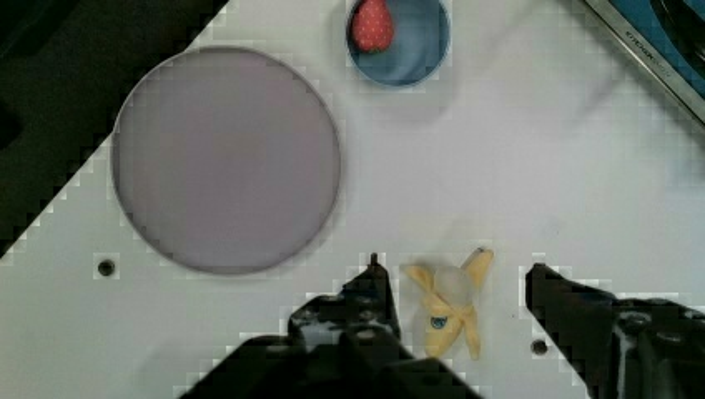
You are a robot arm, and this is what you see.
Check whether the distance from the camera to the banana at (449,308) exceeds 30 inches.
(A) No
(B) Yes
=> A
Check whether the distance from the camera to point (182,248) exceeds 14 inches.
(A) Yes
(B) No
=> A
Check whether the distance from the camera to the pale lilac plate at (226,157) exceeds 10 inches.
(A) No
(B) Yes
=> B
